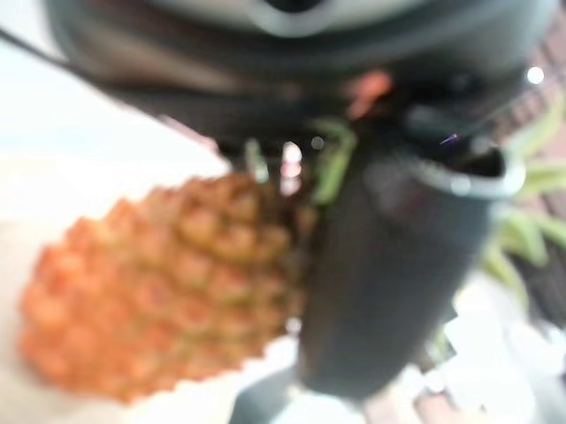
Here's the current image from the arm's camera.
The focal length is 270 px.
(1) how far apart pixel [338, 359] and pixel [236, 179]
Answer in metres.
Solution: Around 0.067 metres, point to point.
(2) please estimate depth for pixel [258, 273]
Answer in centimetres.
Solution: About 8.6 centimetres.
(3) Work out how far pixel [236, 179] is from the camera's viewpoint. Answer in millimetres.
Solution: Close to 97 millimetres.
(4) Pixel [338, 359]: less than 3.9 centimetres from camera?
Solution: No
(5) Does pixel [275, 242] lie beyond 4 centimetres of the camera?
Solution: Yes
